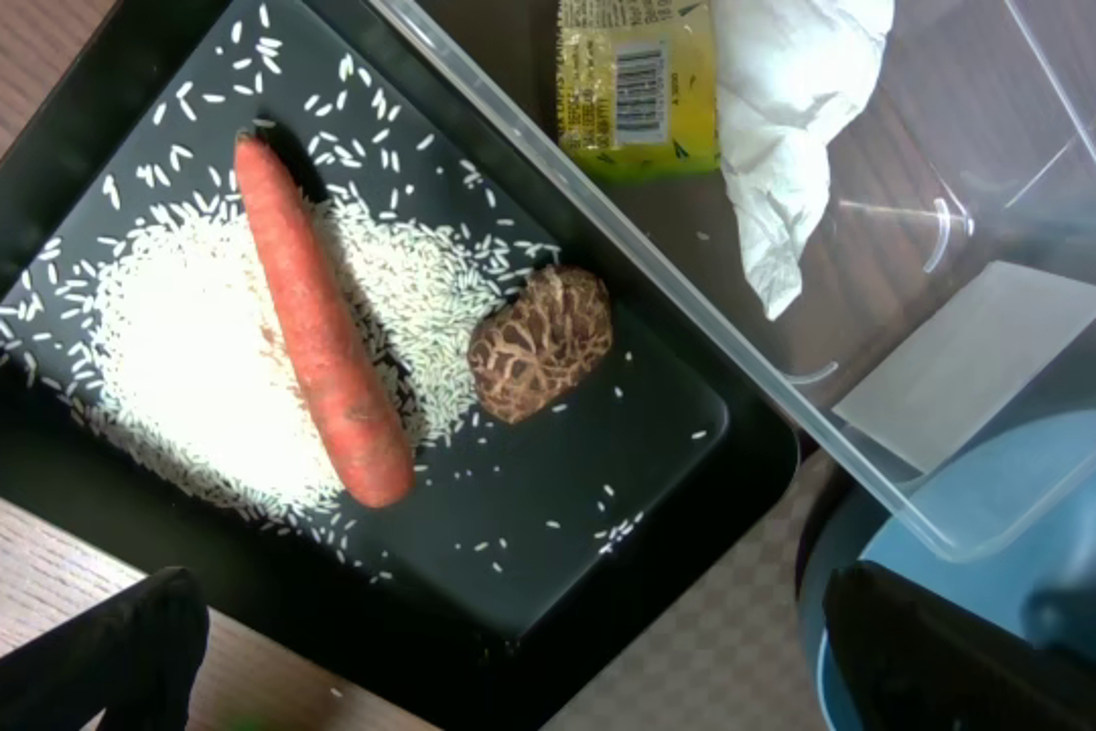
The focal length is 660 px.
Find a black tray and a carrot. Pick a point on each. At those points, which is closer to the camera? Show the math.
Black tray: at (475, 642), depth: about 30.9 cm
Carrot: at (358, 423), depth: about 23.0 cm
Compare the depths: 23.0 < 30.9
Answer: carrot
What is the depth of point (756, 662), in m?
0.348
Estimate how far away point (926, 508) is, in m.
0.219
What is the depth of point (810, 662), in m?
0.325
